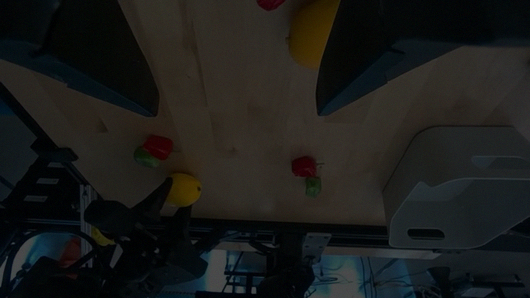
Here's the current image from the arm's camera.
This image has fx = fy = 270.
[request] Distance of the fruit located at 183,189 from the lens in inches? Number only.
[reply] 15.8
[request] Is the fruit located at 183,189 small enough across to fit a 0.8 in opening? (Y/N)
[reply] N
